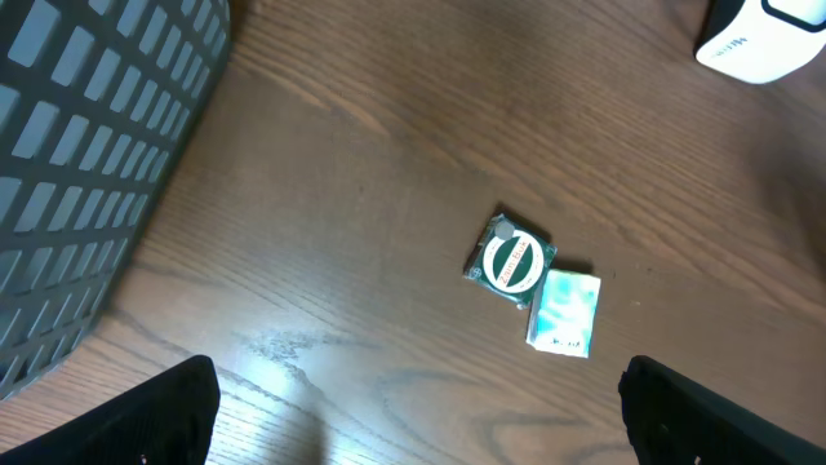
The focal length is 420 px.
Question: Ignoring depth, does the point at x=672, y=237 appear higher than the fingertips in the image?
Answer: Yes

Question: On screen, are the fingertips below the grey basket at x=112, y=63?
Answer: Yes

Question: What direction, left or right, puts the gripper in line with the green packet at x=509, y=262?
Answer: right

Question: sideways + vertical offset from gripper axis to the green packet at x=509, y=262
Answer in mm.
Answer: right: 83 / down: 117

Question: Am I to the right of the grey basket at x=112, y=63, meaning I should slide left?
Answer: Yes

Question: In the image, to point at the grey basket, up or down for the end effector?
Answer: up

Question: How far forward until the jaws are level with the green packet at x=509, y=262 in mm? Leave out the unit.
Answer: 257

